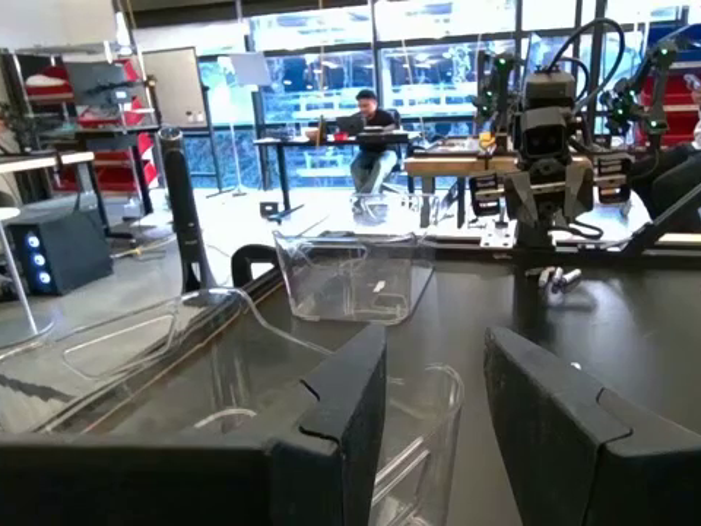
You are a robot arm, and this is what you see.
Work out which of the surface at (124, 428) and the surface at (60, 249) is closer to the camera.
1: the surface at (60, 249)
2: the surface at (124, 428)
2: the surface at (124, 428)
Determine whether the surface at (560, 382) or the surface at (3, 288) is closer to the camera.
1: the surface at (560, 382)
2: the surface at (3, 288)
1: the surface at (560, 382)
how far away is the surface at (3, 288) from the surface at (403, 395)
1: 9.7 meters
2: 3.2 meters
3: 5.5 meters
2: 3.2 meters
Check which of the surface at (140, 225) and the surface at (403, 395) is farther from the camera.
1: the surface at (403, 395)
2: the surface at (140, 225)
2: the surface at (140, 225)
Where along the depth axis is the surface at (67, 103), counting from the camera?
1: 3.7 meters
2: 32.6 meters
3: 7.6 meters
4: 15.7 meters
1: 3.7 meters
